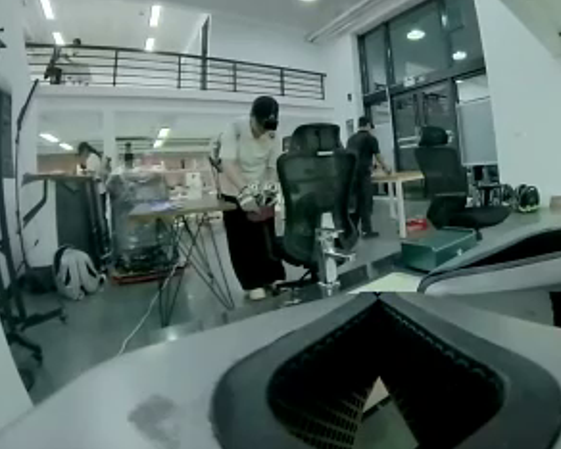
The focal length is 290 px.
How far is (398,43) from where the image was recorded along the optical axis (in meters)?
5.345

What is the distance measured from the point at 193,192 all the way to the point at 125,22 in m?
4.230

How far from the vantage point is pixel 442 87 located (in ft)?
15.222

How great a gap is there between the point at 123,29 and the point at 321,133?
22.535ft

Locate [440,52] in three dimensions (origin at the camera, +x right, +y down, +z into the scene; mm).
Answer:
(3097, -3399, 4490)

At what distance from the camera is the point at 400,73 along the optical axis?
549.4 centimetres

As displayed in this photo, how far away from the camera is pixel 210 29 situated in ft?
19.473

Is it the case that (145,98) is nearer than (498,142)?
No

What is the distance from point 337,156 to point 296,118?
548.8 cm

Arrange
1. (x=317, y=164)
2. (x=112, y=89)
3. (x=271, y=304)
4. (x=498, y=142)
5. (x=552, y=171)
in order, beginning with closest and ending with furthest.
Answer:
(x=271, y=304), (x=317, y=164), (x=552, y=171), (x=498, y=142), (x=112, y=89)

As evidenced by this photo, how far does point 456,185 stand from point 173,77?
6.131 meters

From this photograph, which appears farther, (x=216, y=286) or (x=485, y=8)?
(x=485, y=8)

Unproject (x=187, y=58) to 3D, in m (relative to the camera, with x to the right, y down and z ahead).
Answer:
(-2.285, -3.558, 5.987)

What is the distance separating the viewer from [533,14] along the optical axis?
1.683 metres

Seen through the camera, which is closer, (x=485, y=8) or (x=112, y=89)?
(x=485, y=8)

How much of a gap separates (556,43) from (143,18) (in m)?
8.282

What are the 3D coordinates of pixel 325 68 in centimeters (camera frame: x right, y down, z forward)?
(105.7, -419.2, 704.6)

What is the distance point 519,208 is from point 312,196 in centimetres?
333.4

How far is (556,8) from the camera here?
172.6 centimetres

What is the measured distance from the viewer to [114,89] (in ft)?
16.793

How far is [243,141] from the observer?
2.040 meters

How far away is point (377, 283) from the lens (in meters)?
0.864

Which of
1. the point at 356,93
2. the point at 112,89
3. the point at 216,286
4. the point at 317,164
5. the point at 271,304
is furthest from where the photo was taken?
the point at 356,93
